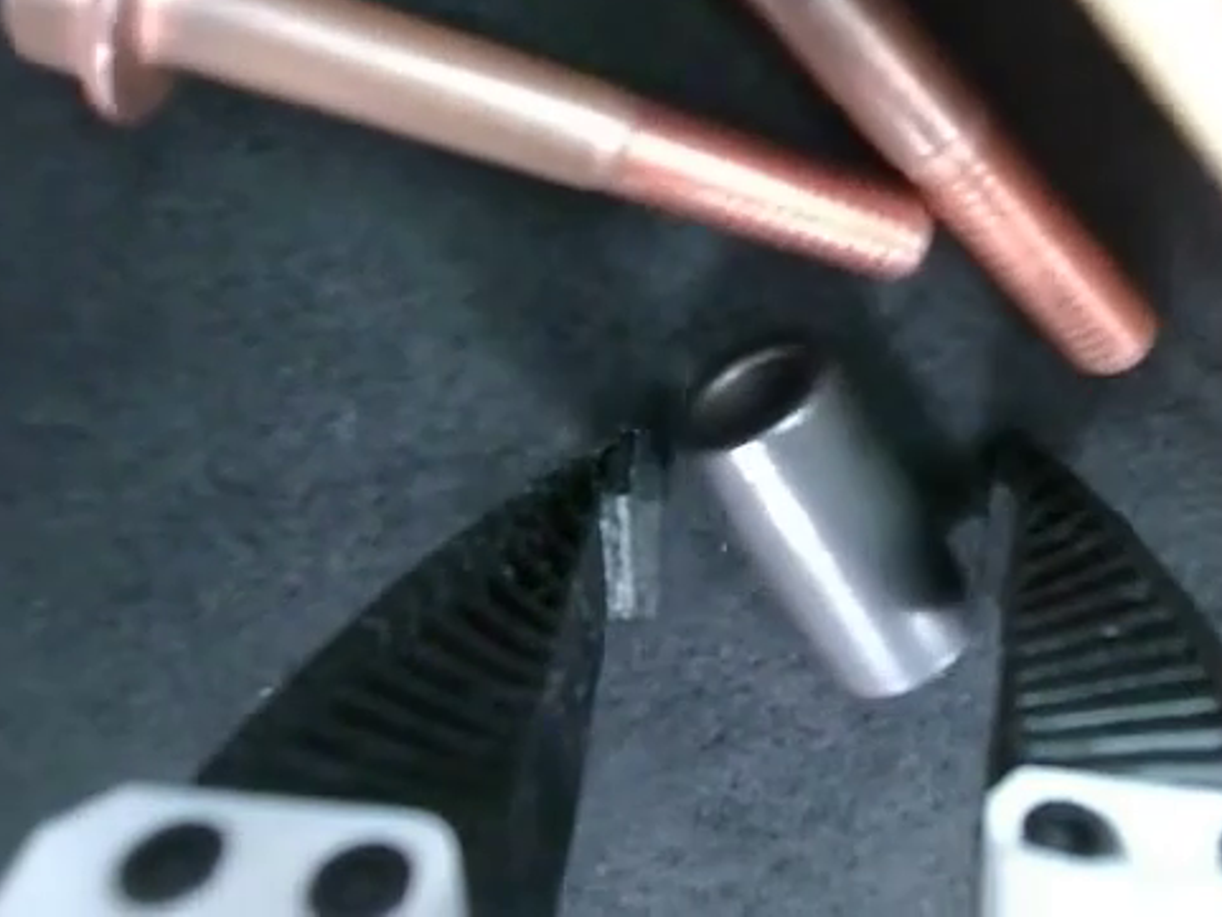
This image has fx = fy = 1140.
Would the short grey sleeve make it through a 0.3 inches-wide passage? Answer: Nope.
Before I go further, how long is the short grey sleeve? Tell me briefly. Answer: The true length of the short grey sleeve, not its pixel size, is 1.7 inches.
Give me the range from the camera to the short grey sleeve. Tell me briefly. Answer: Looking through the camera, the short grey sleeve is about 4.8 inches away.
